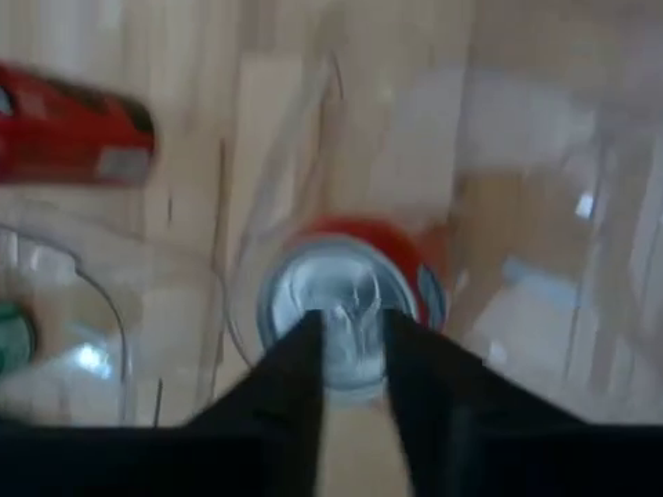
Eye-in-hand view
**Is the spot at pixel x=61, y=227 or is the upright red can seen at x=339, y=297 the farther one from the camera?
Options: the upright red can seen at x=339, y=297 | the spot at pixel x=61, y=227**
the spot at pixel x=61, y=227

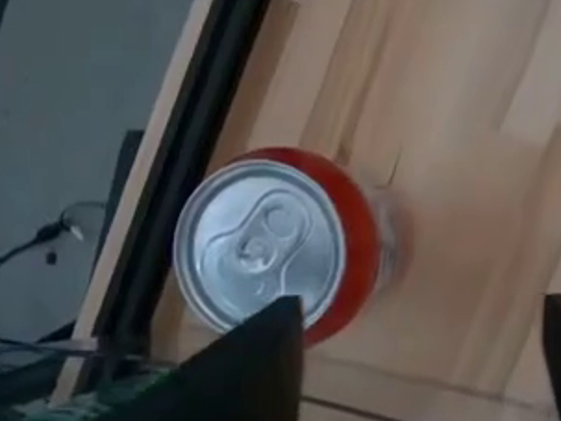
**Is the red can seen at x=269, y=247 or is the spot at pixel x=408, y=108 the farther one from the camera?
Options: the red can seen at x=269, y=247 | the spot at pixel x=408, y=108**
the spot at pixel x=408, y=108

